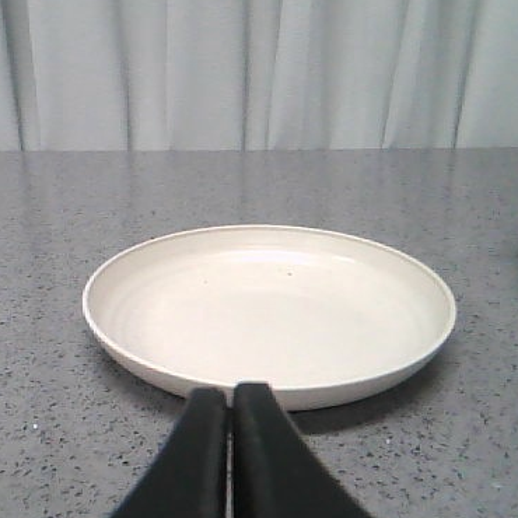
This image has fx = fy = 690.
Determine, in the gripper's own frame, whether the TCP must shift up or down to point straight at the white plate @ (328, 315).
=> down
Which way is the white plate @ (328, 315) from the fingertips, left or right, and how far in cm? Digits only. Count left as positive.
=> -6.3
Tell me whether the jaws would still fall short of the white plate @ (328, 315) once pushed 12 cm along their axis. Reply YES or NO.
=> YES
